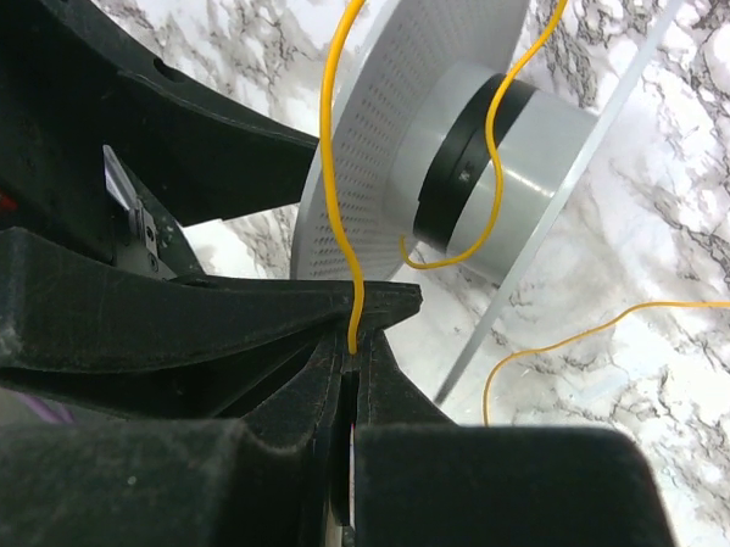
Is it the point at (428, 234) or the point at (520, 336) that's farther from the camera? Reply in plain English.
Probably the point at (520, 336).
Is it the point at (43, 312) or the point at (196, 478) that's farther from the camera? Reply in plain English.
Probably the point at (43, 312).
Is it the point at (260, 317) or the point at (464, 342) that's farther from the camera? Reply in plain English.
Probably the point at (464, 342).
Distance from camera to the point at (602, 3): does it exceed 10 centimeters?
Yep.
